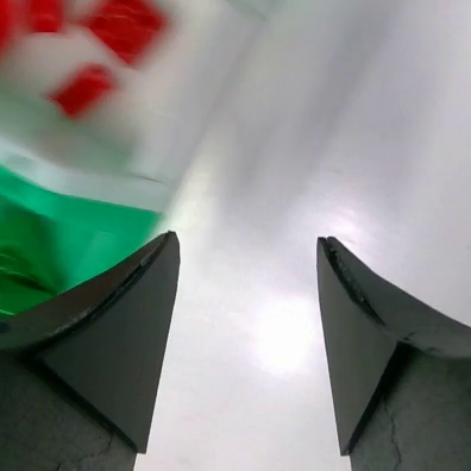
Prompt: From the tips of the fingers, how far forward along the approach axis is the small red lego at (125,22) (cm)? Just the number.
Response: 13

Prompt: If the gripper were to line up with the small red lego at (125,22), would it shift left or right?
Response: left

